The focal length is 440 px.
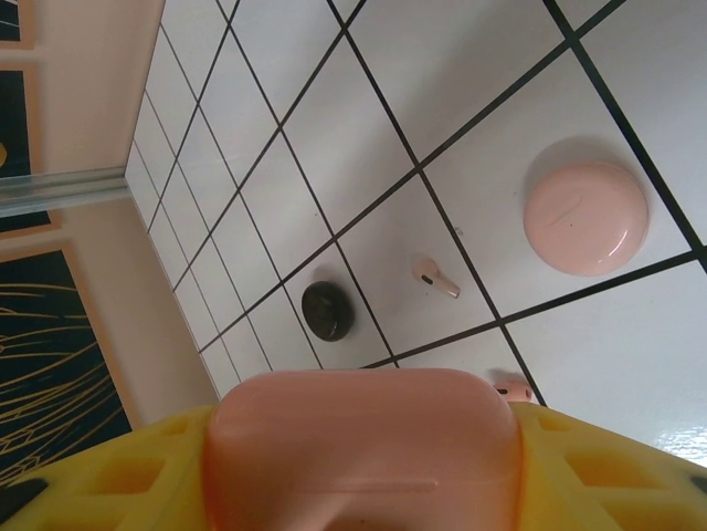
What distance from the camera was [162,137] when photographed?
0.525m

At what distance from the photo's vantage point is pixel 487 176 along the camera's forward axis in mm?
226

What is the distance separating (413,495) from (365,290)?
9.79 inches

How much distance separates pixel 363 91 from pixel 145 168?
0.443 meters

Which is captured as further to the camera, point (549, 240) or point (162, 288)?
point (162, 288)

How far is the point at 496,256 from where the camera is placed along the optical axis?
23.5 centimetres

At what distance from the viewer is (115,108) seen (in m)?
0.586

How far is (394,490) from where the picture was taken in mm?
76

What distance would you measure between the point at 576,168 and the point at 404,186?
11.0 centimetres

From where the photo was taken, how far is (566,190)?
0.590ft

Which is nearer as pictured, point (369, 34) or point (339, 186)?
point (369, 34)

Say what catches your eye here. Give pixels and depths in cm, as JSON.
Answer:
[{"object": "round pale pink case", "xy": [586, 219], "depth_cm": 17.7}, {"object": "small black case", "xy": [329, 309], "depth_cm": 33.5}, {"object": "salmon-pink charging case", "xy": [359, 441], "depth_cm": 7.6}, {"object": "pale pink earbud", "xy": [436, 277], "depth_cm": 26.3}, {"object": "coral earbud", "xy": [510, 387], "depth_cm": 24.3}]

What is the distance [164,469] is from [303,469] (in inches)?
0.89

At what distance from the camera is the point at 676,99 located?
0.160m

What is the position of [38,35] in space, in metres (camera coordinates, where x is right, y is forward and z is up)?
(-0.321, 0.441, 0.238)

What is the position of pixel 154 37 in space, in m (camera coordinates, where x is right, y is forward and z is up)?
(-0.216, 0.469, 0.253)

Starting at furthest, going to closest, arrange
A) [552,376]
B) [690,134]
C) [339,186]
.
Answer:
1. [339,186]
2. [552,376]
3. [690,134]

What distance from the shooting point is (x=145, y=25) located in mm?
474
